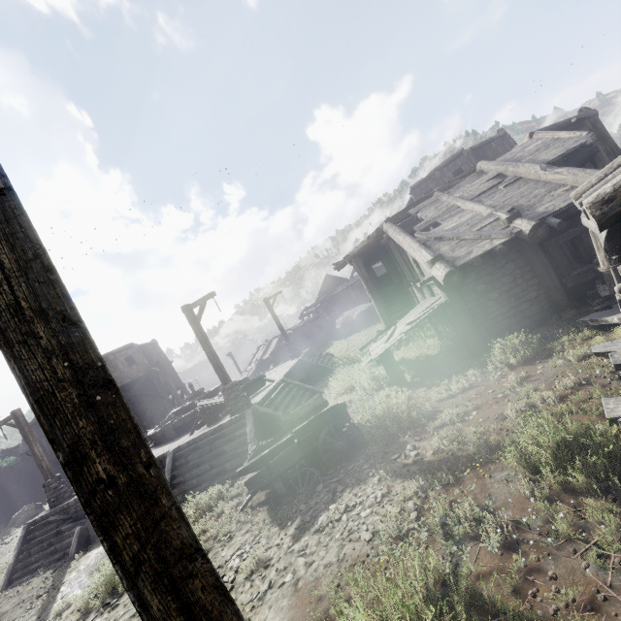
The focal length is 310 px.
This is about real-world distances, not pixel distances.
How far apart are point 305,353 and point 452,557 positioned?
56.0 ft

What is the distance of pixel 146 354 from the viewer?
31859mm

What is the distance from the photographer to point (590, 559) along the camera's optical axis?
306cm

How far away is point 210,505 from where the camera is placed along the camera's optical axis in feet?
29.2

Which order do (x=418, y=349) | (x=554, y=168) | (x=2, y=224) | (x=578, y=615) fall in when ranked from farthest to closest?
(x=418, y=349) → (x=554, y=168) → (x=578, y=615) → (x=2, y=224)

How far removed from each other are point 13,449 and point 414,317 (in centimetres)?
4122

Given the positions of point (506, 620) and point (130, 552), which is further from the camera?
point (506, 620)

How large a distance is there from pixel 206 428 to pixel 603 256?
1402 centimetres

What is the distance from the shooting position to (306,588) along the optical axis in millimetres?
4531

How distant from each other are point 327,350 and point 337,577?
77.6 feet

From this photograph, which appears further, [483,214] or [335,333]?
[335,333]

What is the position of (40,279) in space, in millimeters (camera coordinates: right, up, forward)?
(-1184, 134, 1360)

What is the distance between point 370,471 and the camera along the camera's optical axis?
6.55 meters

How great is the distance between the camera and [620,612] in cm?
260

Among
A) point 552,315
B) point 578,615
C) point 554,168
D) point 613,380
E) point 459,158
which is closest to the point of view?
point 578,615

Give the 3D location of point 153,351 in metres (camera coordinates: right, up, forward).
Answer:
(-16.31, -4.29, 32.31)

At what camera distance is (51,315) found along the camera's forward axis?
1.34 m

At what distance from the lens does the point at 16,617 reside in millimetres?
8930

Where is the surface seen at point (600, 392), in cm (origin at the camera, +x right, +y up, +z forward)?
(467, -132, 501)

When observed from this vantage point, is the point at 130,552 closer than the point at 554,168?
Yes

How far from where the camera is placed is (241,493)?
881 cm

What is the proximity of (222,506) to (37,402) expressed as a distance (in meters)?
8.85

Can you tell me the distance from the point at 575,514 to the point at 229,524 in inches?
276
